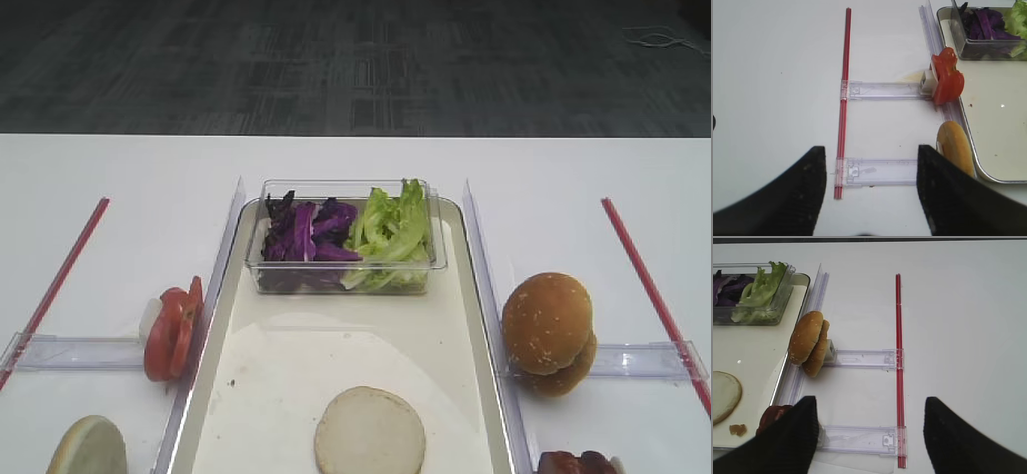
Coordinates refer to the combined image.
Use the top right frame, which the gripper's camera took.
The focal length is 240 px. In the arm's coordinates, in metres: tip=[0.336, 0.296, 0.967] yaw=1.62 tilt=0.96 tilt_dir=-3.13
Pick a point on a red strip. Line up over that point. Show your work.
Red strip: pixel (842, 120)
Going straight down, the gripper lands at: (862, 225)
Offset right in the image ≈ -0.032 m
Offset up in the image ≈ 0.147 m
Image right, in the arm's axes = (cos(yaw), sin(yaw)) = (cos(1.62), sin(1.62)) = (-0.049, 0.999)
Image up, in the arm's axes = (-sin(yaw), cos(yaw)) = (-0.999, -0.049)
Move = offset right × image right + offset up × image up = -0.032 × (-0.049, 0.999) + 0.147 × (-0.999, -0.049) = (-0.145, -0.039) m
Goal = tip + move = (0.336, 0.296) + (-0.145, -0.039) = (0.191, 0.257) m
Distance to move = √((-0.145)² + (-0.039)²) = 0.150 m
Lined up already (within 0.02 m)? 0.150 ≥ 0.02, so no
